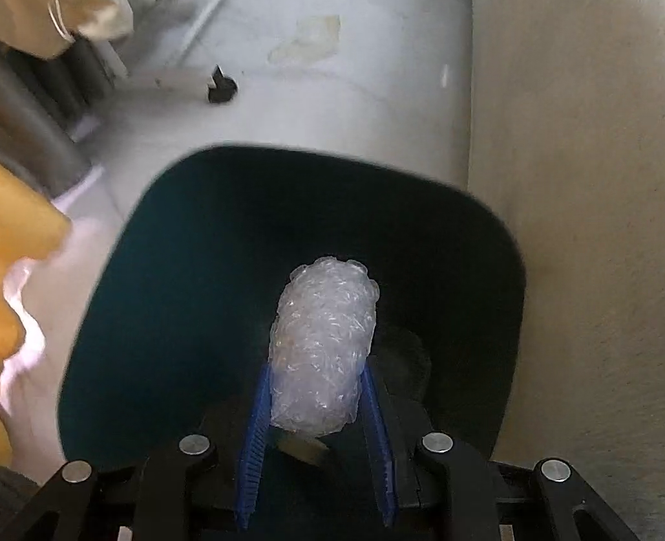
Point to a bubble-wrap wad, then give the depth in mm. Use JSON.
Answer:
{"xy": [323, 346], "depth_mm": 122}

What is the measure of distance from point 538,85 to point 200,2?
835 millimetres

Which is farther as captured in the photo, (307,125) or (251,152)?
(307,125)

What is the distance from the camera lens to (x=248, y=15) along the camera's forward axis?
682 mm

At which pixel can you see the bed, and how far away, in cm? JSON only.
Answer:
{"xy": [639, 152], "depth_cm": 8.8}

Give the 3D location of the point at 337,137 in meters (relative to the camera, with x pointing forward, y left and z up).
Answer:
(0.551, -0.008, 0.191)

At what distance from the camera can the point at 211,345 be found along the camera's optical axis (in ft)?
1.068

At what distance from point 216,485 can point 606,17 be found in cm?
20.4

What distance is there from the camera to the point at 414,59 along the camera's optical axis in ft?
1.936

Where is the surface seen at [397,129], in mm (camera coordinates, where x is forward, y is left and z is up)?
(545, -95, 203)

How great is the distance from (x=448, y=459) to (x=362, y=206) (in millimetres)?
179

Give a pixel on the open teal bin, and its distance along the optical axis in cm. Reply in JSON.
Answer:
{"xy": [160, 294], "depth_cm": 25.1}

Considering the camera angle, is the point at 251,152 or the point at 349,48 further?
the point at 349,48

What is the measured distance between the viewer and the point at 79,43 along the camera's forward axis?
480 millimetres

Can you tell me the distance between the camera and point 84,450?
0.183m

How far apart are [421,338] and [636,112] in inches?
13.53

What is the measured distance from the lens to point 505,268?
0.563ft

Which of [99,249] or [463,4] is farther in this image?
[463,4]

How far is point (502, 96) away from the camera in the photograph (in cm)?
24.8

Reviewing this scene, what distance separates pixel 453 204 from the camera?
18.9cm
